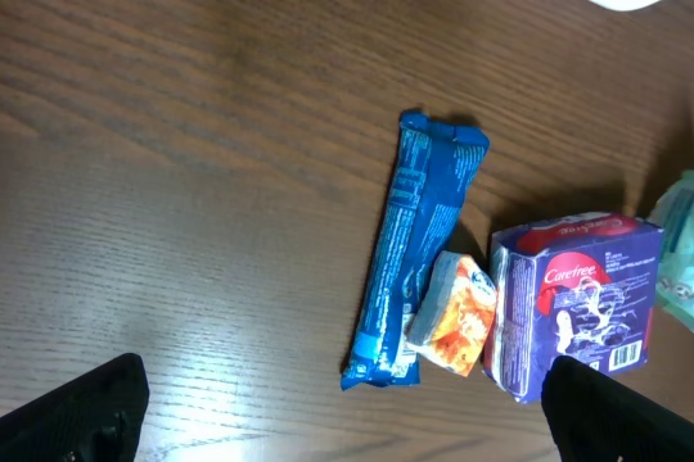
Compute the distance from the fingertips to the purple pack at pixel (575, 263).
Approximately 24.2 cm.
